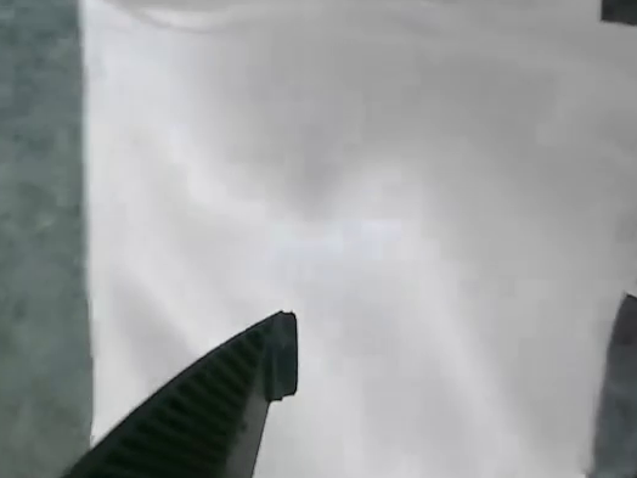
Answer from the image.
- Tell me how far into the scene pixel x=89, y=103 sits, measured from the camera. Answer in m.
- It's 0.171 metres away.
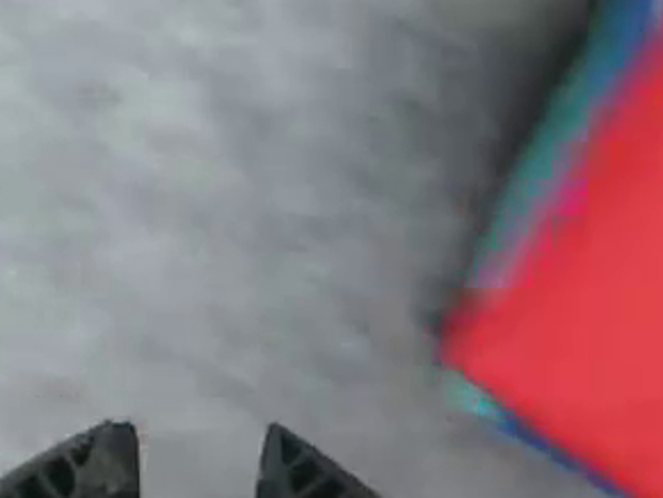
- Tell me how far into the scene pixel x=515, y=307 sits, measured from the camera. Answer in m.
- It's 0.187 metres away.
